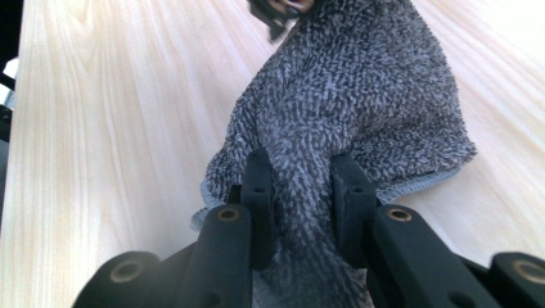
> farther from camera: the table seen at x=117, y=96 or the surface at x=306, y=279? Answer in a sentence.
Between the table seen at x=117, y=96 and the surface at x=306, y=279, the more distant from the lens is the table seen at x=117, y=96.
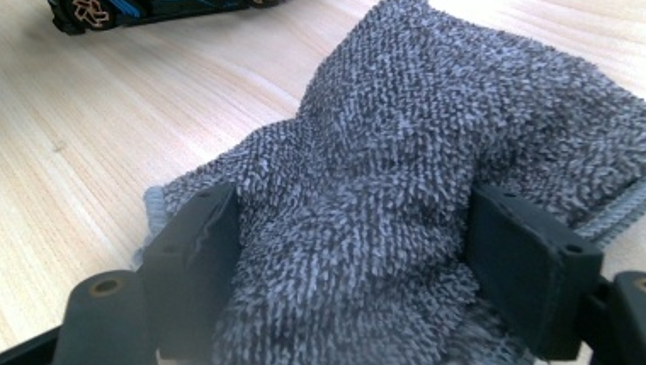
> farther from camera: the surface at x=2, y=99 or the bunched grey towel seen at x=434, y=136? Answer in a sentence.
Between the surface at x=2, y=99 and the bunched grey towel seen at x=434, y=136, the more distant from the lens is the surface at x=2, y=99.
